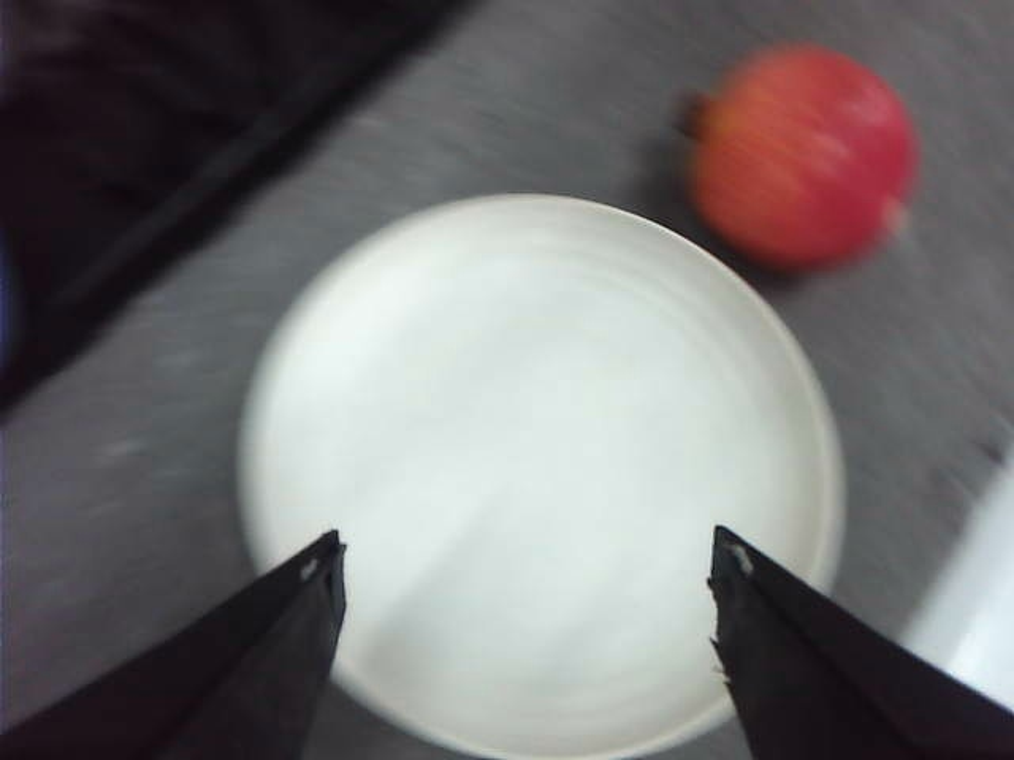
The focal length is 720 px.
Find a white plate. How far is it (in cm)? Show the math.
Pixel: (526, 395)
Edges: (364, 703), (706, 253)
Size in the image = sqrt((706 - 364)^2 + (703 - 253)^2) = 565 px
True size: about 20.6 cm
Distance from the camera = focal length * true size / size in the image = 720 * 20.6 / 565 = 26.3 cm
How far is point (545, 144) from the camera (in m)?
0.335
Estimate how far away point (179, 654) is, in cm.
8.5
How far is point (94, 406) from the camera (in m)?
0.289
